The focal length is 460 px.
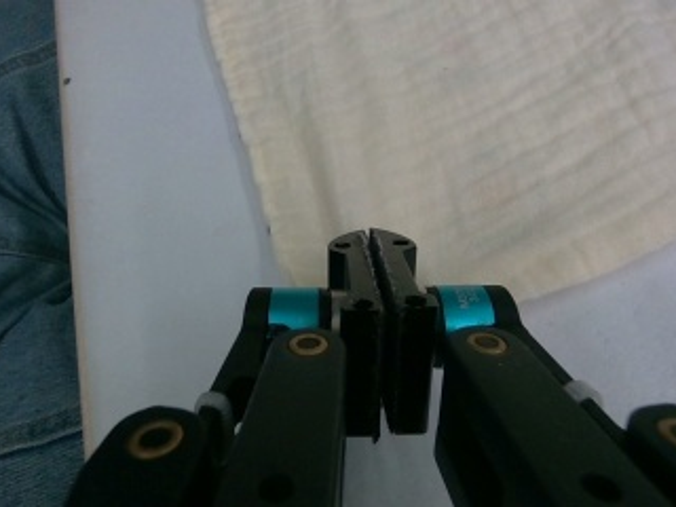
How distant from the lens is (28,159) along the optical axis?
0.880 ft

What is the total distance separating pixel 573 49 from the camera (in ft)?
0.490

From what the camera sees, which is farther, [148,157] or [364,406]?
[148,157]

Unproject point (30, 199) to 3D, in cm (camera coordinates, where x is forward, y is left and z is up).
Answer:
(27.1, 18.7, 3.3)

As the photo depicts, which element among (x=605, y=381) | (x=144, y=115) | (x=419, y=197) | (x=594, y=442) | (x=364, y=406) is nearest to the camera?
(x=594, y=442)

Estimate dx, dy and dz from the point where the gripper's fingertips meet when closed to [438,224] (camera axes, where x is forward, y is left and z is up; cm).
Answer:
(1.4, -2.3, 1.4)

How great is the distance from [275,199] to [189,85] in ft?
0.187

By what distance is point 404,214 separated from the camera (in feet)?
0.421

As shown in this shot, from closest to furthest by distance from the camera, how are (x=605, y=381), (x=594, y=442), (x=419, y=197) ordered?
(x=594, y=442)
(x=605, y=381)
(x=419, y=197)

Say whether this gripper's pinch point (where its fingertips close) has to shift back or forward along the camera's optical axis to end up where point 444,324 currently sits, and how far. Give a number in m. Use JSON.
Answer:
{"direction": "back", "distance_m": 0.032}

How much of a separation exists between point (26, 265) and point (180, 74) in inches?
6.28

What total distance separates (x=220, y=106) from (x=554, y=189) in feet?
0.345

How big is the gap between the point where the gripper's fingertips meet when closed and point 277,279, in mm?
22

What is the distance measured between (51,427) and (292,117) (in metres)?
0.165

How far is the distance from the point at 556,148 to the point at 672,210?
3.3 centimetres

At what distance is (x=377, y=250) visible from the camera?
9.8 cm

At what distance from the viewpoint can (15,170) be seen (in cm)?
26.6

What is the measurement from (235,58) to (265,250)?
0.249 feet

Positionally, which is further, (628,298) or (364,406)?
(628,298)

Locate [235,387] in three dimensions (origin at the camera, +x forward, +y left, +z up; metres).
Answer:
(0.072, 0.016, -0.021)

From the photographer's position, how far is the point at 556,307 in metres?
0.115

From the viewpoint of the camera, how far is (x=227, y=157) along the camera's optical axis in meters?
0.141

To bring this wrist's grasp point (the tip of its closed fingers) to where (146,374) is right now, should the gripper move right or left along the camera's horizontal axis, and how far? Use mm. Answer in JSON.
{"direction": "left", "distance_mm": 53}

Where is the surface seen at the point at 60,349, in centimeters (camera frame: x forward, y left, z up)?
(20.9, 13.0, -4.5)

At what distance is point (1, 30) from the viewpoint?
0.281 m

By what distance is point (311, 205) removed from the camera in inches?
5.18

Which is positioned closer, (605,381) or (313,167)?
(605,381)
